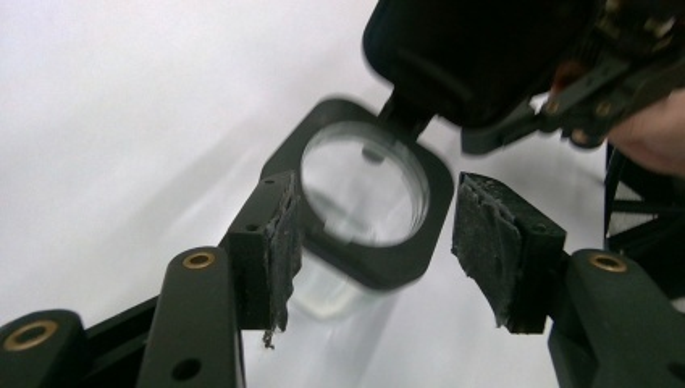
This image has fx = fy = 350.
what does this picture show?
A wrist-camera view of black gripper jaws on either side of a black frame with a round transparent window, over a white surface.
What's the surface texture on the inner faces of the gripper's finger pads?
Rough, worn and ragged
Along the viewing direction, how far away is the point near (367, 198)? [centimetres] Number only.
24.2
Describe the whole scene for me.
Two black gripper jaws reach in from the lower corners toward a black, angular frame with a round clear window in it. The frame is joined to a dark rounded part at the top, with other black mechanical parts and a bit of a person's hand at the right. Behind it all is a plain white surface with soft shadows.
